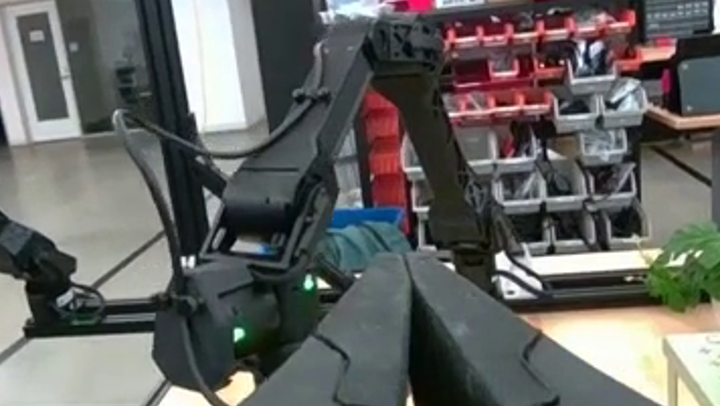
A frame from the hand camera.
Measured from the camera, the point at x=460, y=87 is 8.6 feet away.
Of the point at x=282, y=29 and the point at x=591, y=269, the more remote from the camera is the point at x=282, y=29.
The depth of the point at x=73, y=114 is 17.0 feet.
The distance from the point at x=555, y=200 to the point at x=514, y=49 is 2.0 feet.
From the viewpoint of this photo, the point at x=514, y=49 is 8.2 feet away.
